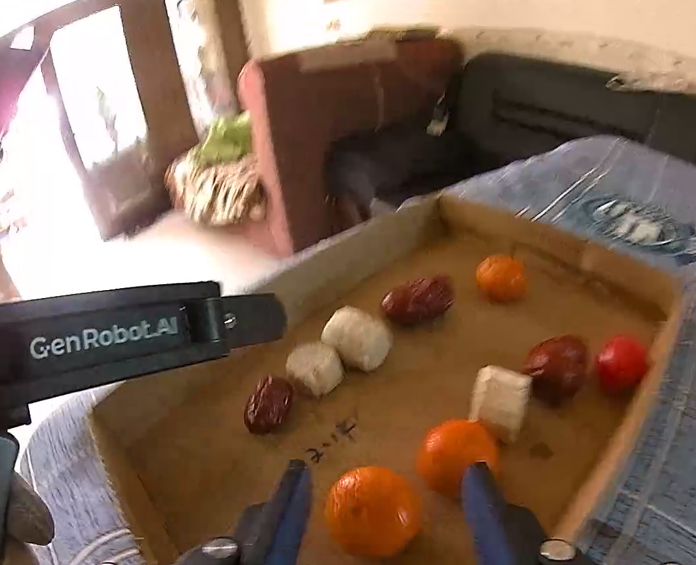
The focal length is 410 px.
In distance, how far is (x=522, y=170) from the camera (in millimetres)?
441

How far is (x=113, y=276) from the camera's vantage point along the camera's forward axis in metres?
2.255

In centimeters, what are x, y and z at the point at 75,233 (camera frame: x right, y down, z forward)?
(-215.9, -50.3, 272.7)

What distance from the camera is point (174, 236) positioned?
8.239ft

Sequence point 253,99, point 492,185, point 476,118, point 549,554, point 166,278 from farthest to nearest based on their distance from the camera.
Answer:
point 166,278 → point 476,118 → point 253,99 → point 492,185 → point 549,554

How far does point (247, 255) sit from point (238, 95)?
6.077 ft

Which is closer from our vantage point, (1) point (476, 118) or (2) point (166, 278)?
(1) point (476, 118)

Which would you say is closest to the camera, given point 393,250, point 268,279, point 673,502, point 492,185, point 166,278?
point 673,502

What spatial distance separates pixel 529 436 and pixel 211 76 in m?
3.493

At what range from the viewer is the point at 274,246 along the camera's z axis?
182.3 centimetres

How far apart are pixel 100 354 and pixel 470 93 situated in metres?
1.737

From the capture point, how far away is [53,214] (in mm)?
2558

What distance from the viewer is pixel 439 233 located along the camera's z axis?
33.1cm

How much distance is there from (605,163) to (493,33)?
1456mm

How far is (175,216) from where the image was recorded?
2826mm

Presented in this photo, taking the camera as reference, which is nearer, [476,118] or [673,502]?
[673,502]

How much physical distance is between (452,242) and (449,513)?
0.726 feet

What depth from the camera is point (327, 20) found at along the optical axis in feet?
7.487

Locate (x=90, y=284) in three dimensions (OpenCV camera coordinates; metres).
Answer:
(-1.650, -0.071, 2.253)

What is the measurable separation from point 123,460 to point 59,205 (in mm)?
3278

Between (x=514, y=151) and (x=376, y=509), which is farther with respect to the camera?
(x=514, y=151)

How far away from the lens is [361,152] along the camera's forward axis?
1.410 metres

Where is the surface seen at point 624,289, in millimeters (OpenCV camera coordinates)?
(182, -4, 227)
